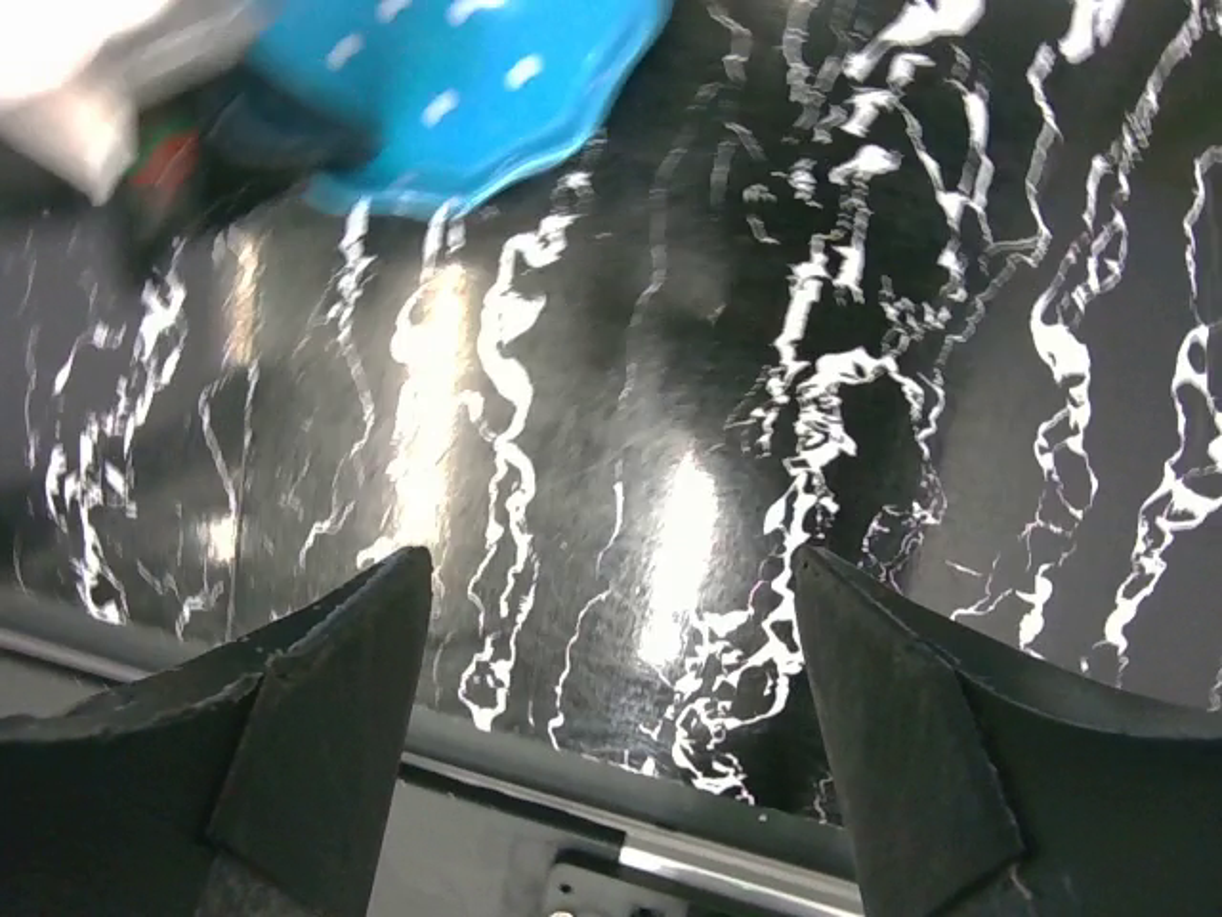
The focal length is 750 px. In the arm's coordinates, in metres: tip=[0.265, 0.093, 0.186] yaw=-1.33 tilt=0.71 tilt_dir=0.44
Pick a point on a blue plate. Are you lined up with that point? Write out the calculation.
Blue plate: at (480, 86)
Where the gripper would land, going straight down: (684, 439)
Offset right in the picture ≈ -0.079 m
Offset up in the picture ≈ 0.140 m
Picture right, in the arm's axes = (cos(yaw), sin(yaw)) = (cos(-1.33), sin(-1.33)) = (0.238, -0.971)
Picture up, in the arm's axes = (-sin(yaw), cos(yaw)) = (0.971, 0.238)
Move = offset right × picture right + offset up × picture up = -0.079 × (0.238, -0.971) + 0.140 × (0.971, 0.238) = (0.117, 0.110) m
New position = tip + move = (0.265, 0.093) + (0.117, 0.110) = (0.382, 0.203) m
Distance to move = √(0.117² + 0.110²) = 0.161 m
Lined up (within 0.02 m)? 0.161 ≥ 0.02, so no
